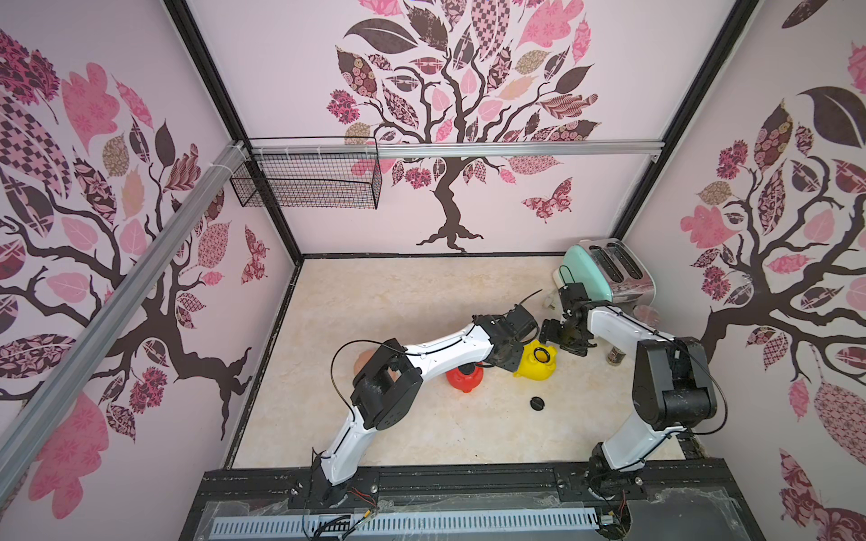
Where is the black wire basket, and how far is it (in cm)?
(277, 173), 96.7 cm
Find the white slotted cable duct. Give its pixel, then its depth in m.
(353, 524), 0.703 m
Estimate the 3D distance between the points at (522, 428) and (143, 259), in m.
0.902
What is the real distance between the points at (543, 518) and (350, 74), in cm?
113.0
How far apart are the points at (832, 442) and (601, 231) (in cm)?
81.9
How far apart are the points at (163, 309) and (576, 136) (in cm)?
111.2
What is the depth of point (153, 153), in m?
0.646
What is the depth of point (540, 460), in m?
0.798
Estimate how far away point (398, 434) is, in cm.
83.1
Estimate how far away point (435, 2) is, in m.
0.705
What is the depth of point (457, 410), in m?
0.872
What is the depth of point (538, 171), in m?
1.044
